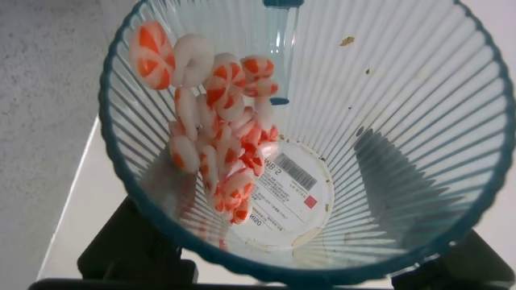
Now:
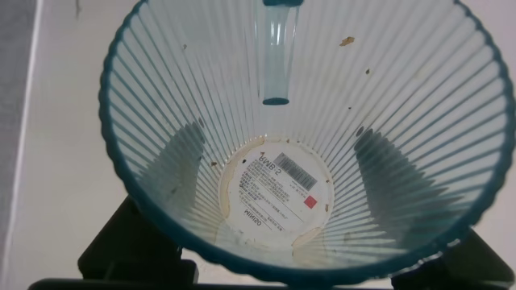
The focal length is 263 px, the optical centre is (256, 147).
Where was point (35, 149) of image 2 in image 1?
[104, 155]
